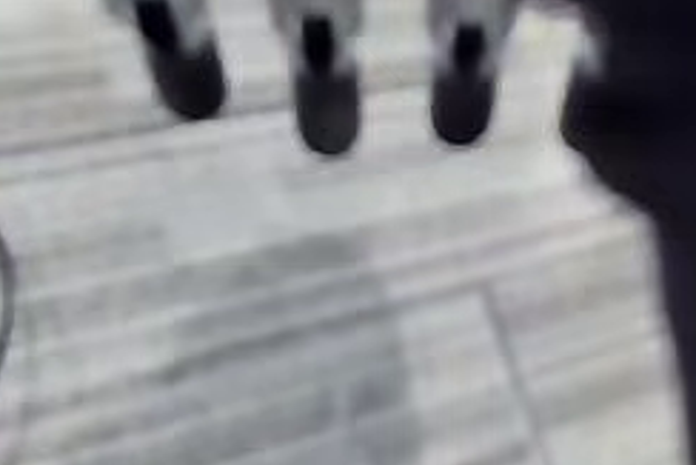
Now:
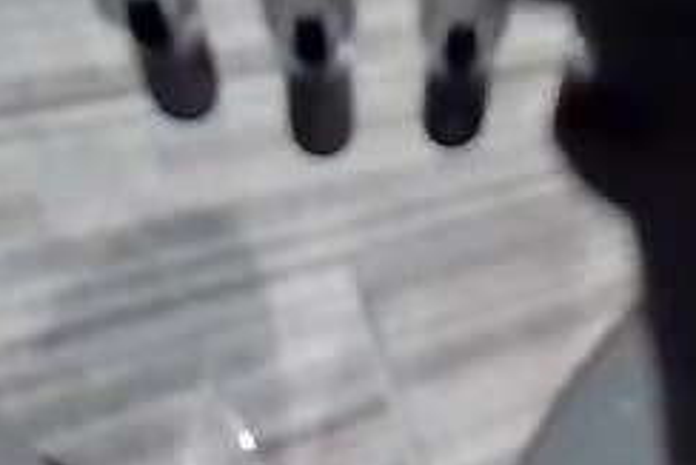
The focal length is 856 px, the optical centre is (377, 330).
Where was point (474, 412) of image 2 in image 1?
[624, 460]
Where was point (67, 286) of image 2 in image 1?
[190, 315]
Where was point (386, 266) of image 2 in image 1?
[520, 296]
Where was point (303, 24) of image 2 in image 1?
on the gripper
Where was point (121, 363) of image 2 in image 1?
[245, 400]
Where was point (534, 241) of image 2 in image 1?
hidden
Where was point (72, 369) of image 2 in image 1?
[194, 406]
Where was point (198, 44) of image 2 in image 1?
on the gripper
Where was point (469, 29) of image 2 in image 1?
on the gripper
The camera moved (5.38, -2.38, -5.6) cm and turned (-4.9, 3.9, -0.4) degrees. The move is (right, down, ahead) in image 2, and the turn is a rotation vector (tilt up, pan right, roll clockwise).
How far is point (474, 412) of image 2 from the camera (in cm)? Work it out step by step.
Same point in image 1: (624, 460)
Lens distortion: small
With the camera's turn undone = (624, 460) rotated by (4.9, -3.9, 0.4) degrees = (559, 386)
Parallax in x = 559 - 474 = 85 px
Pixels from centre = 559 - 377 = 182 px
Depth = (focal length * move right - pixels from centre * move ahead) / parallax = (856 * 5.38 - 182 * (-5.6)) / 85 = (4605.28 - (-1019.2)) / 85 = 5624.48 / 85 = 66.2 cm
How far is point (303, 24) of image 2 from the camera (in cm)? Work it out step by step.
Same point in image 1: it moves with the camera, so can't triangulate
Depth ≈ 16.5 cm
